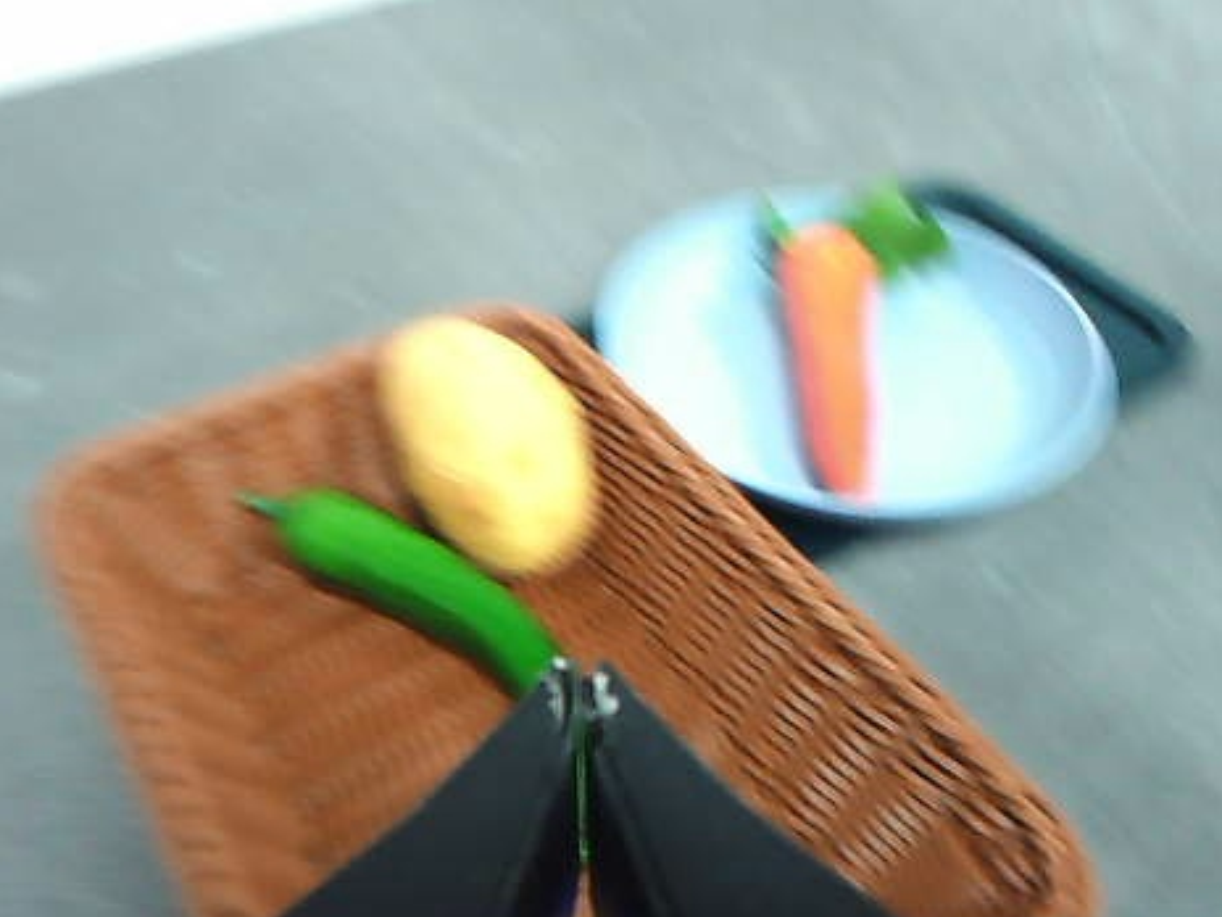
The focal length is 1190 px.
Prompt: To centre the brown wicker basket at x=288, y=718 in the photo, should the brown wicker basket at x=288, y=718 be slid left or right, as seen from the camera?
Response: Right

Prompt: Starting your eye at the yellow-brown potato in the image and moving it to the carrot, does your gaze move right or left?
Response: Right

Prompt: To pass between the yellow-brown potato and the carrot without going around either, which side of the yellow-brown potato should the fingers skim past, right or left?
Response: Right

